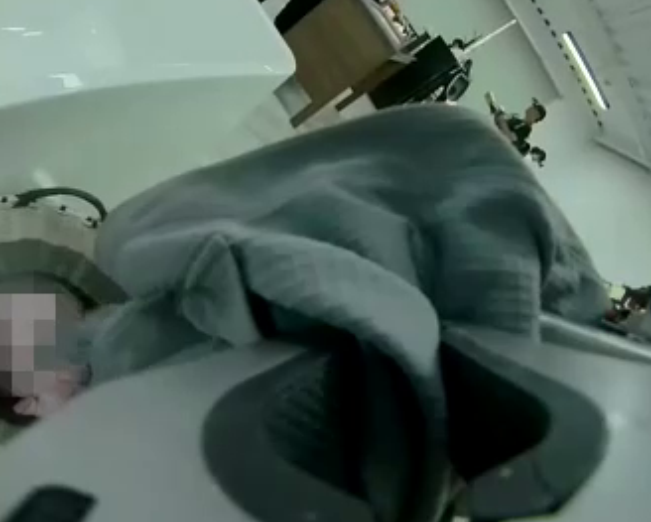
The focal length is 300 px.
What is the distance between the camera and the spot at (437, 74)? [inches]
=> 95.5 in.
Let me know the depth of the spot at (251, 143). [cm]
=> 135.0 cm.
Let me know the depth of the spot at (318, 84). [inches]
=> 56.1 in.
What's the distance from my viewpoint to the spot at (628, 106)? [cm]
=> 204.6 cm.
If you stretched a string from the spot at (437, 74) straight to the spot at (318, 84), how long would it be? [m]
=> 1.776 m.
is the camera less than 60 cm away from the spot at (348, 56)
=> Nope.
